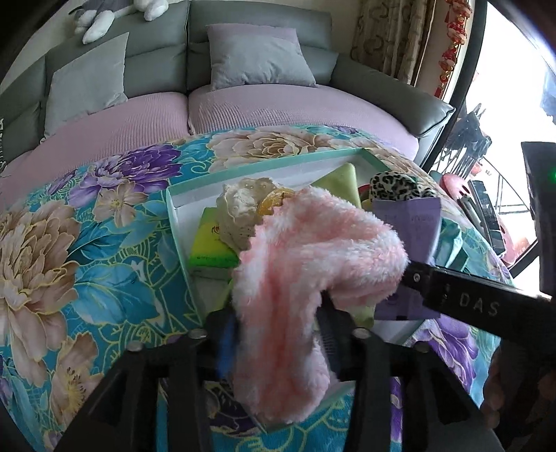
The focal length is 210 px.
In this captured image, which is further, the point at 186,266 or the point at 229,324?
the point at 186,266

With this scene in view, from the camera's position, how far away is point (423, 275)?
0.10 metres

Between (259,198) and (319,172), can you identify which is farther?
(319,172)

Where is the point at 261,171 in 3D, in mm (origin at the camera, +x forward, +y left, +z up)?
(243, 18, 80)

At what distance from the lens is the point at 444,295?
7.6 centimetres

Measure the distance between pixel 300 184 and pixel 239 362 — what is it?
8.54 inches

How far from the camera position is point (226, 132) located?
345mm

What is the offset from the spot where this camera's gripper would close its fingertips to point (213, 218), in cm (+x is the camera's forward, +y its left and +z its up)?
(5.4, 5.7, 5.3)

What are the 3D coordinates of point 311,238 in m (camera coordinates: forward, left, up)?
(0.120, -0.019, 0.001)

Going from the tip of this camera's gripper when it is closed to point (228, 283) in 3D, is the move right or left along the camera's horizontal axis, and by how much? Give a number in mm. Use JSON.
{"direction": "left", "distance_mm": 41}

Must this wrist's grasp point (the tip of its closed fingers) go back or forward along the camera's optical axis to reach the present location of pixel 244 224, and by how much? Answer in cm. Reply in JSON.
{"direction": "forward", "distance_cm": 3.3}

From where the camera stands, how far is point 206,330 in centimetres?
7.9

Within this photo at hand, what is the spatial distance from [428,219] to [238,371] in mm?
168

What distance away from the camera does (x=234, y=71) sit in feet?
1.80

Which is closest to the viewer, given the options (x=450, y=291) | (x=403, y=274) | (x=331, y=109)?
(x=450, y=291)

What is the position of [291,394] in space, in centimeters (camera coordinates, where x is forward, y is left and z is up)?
(8.8, -0.7, -7.9)

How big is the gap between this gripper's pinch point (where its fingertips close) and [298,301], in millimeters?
40

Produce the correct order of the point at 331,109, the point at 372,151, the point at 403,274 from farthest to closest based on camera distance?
the point at 331,109 > the point at 372,151 > the point at 403,274

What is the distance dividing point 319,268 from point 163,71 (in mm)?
969

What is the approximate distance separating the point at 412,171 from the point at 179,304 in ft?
1.38

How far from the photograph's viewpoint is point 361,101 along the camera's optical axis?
652mm

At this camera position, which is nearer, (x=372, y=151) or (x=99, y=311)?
(x=99, y=311)

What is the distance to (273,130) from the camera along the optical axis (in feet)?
1.21

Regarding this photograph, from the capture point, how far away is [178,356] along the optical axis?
6.4 centimetres

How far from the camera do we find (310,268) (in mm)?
97

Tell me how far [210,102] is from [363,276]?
0.61m

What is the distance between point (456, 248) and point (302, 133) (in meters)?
0.33
